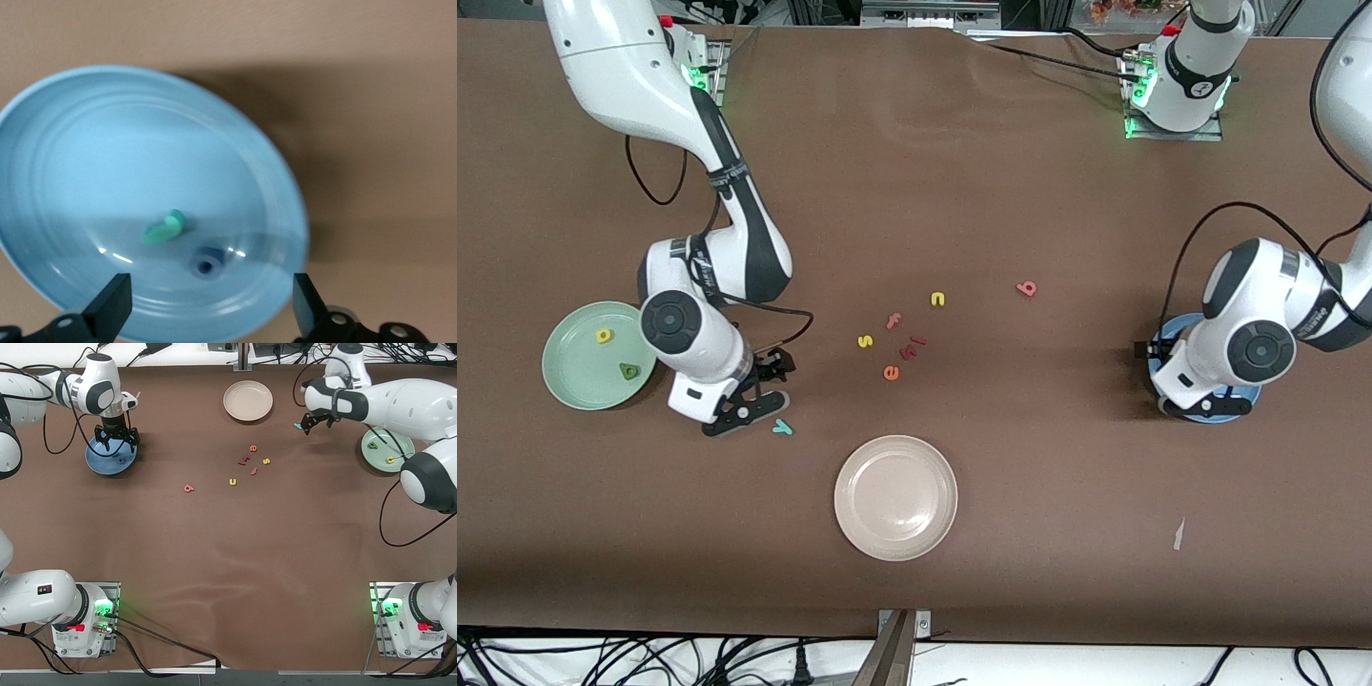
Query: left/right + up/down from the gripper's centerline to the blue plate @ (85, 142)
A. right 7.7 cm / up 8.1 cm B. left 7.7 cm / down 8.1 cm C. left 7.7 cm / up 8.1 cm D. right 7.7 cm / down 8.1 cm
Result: C. left 7.7 cm / up 8.1 cm
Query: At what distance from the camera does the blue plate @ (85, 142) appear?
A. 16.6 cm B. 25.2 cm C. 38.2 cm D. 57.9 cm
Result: A. 16.6 cm
